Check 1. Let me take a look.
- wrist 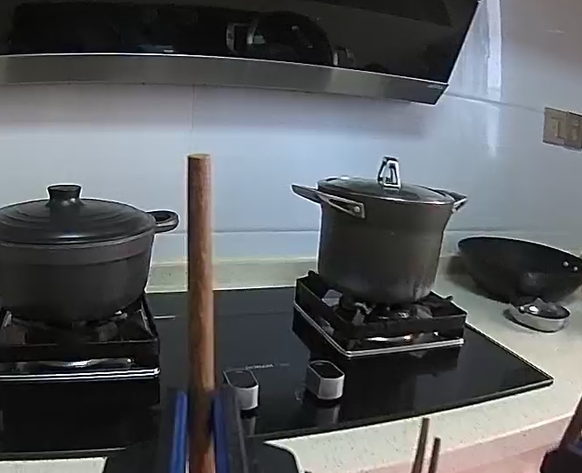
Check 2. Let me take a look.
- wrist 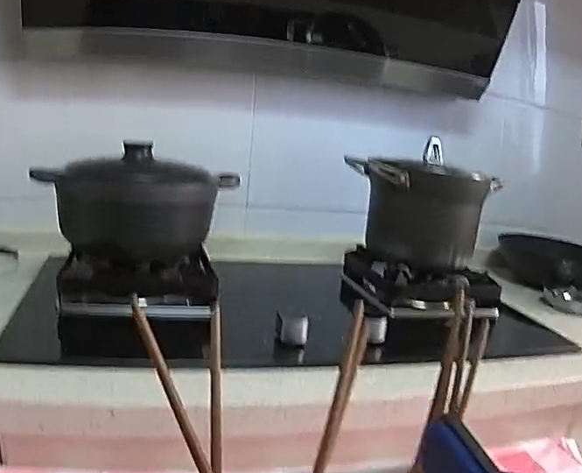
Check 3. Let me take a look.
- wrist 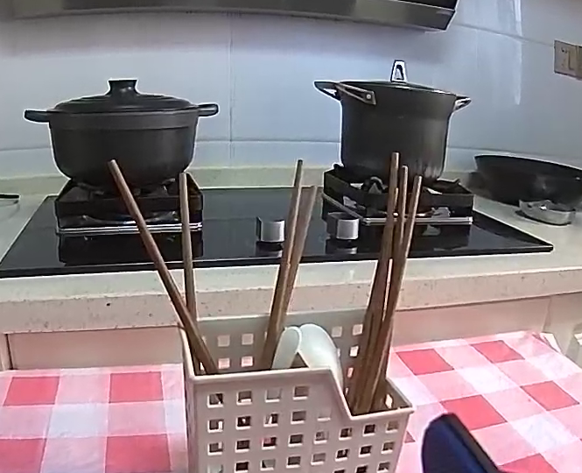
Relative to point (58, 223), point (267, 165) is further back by 46 cm.
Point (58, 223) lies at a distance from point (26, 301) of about 23 cm.
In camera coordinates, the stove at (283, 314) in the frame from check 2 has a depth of 65 cm.
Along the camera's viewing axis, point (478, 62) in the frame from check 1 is 116 cm out.
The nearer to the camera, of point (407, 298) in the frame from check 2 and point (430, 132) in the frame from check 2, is point (407, 298) in the frame from check 2.
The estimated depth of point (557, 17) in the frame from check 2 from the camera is 121 cm.
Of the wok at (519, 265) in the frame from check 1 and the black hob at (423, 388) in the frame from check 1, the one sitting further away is the wok.
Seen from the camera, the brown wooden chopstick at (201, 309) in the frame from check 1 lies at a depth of 13 cm.
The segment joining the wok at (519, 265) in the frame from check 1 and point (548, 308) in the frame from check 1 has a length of 13 cm.
